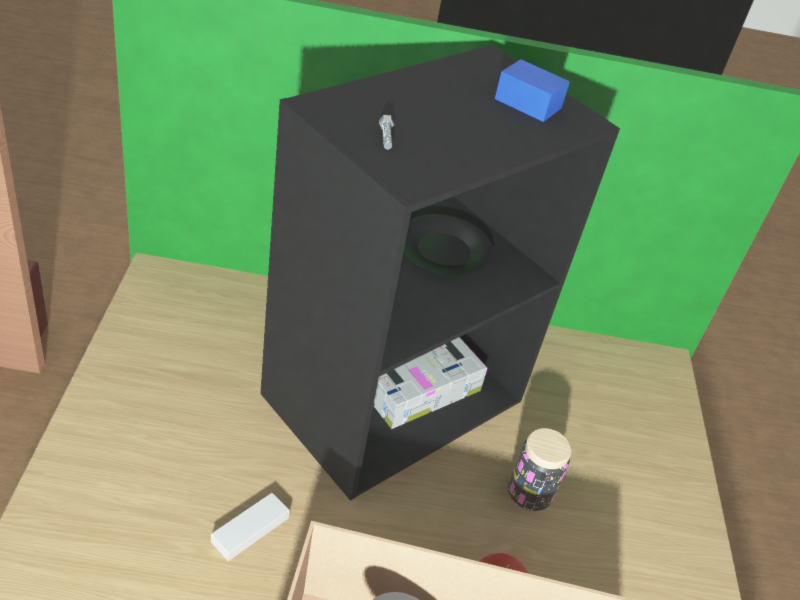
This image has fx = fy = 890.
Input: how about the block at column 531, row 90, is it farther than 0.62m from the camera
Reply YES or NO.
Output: YES
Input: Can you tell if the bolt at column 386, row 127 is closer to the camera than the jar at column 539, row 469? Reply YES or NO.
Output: YES
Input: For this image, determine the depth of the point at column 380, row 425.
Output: Seen from the camera, the point at column 380, row 425 lies at a depth of 1.45m.
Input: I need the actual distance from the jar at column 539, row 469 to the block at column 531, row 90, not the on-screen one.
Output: In the real scene, the jar at column 539, row 469 and the block at column 531, row 90 are separated by 0.55m, point to point.
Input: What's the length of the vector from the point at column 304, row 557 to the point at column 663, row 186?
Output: In the real scene, the point at column 304, row 557 and the point at column 663, row 186 are separated by 0.84m, point to point.
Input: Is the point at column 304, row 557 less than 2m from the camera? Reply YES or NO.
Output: YES
